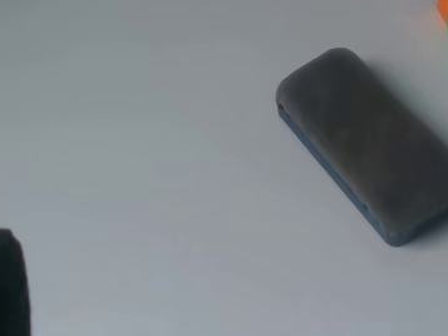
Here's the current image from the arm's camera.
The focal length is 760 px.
side-to-side offset of the grey eraser seen at (374, 143) from fingertips
Use millimetres. Answer in JSON. Use signs: + is right.
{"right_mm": 71}
How far does the camera sit from the grey eraser seen at (374, 143), in millimetres? Answer in JSON.
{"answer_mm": 405}
